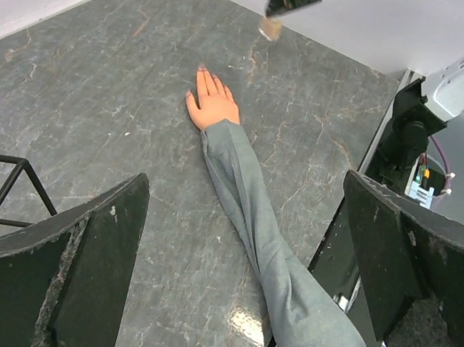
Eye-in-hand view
The grey sleeve at (305, 318) lies roughly 11.8 inches from the fingertips.
